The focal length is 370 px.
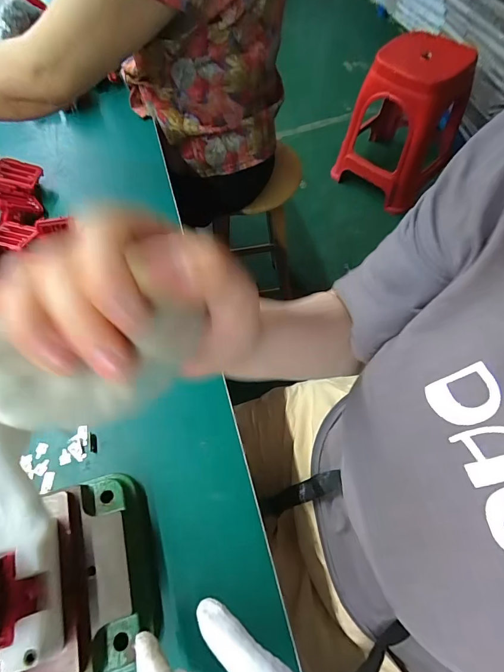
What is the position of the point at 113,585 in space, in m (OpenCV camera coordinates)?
(-0.121, 0.218, 0.322)

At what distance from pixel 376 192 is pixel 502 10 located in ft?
2.321

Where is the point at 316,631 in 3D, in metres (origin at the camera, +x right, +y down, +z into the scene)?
(0.075, 0.340, 0.424)

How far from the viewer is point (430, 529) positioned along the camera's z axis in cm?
22.6

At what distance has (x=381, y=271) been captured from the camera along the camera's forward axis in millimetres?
288

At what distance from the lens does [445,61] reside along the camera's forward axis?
1.312 metres

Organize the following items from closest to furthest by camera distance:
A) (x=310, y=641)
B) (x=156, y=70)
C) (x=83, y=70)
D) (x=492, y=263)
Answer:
1. (x=492, y=263)
2. (x=310, y=641)
3. (x=83, y=70)
4. (x=156, y=70)

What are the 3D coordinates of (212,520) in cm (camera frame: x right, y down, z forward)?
(-4.1, 19.4, 38.8)

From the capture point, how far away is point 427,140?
58.11 inches

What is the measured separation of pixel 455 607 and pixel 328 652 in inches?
11.56

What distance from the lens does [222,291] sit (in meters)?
0.142

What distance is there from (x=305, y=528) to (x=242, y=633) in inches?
8.40

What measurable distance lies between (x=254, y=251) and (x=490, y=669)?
103.0 centimetres

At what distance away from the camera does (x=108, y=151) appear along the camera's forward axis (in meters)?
0.737

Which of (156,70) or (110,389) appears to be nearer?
(110,389)

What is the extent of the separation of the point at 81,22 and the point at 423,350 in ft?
1.652

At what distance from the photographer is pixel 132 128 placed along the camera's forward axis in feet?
2.344

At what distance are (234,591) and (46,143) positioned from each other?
2.659 ft

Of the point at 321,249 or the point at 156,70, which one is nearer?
the point at 156,70

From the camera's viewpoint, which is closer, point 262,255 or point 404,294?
point 404,294

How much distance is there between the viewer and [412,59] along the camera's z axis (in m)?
1.341

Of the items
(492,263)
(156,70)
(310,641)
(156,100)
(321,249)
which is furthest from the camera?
(321,249)

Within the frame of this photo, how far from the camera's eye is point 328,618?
16.80 inches
